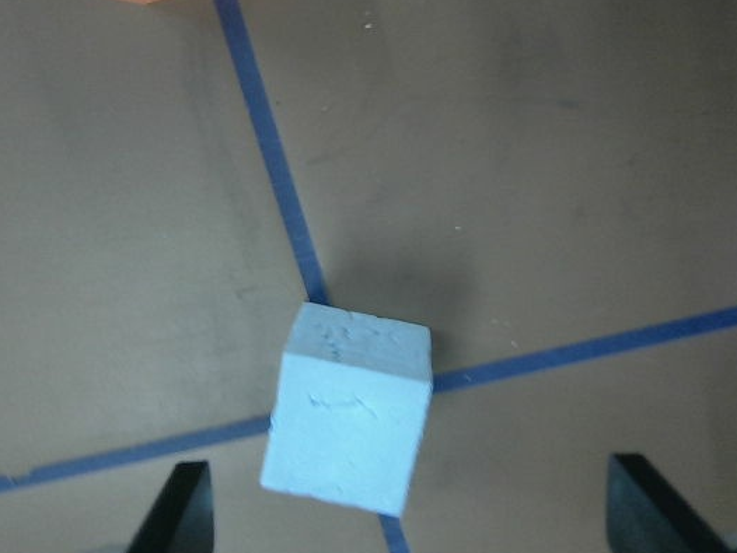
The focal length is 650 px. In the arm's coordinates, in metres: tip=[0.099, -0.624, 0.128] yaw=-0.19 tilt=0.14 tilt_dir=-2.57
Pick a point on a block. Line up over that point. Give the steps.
Block: at (356, 371)
Going straight down, the gripper lands at: (416, 313)
Error right in the picture ≈ -0.022 m
Error up in the picture ≈ -0.008 m
Picture right, in the arm's axes = (cos(yaw), sin(yaw)) = (cos(-0.19), sin(-0.19)) = (0.982, -0.189)
Picture up, in the arm's axes = (-sin(yaw), cos(yaw)) = (0.189, 0.982)
Move = error right × picture right + error up × picture up = -0.022 × (0.982, -0.189) + (-0.008) × (0.189, 0.982) = (-0.023, -0.004) m
Target = tip + move = (0.099, -0.624) + (-0.023, -0.004) = (0.076, -0.628) m
Length of the move = √((-0.023)² + (-0.004)²) = 0.023 m
Lined up before the move (within 0.02 m)? 0.023 ≥ 0.02, so no
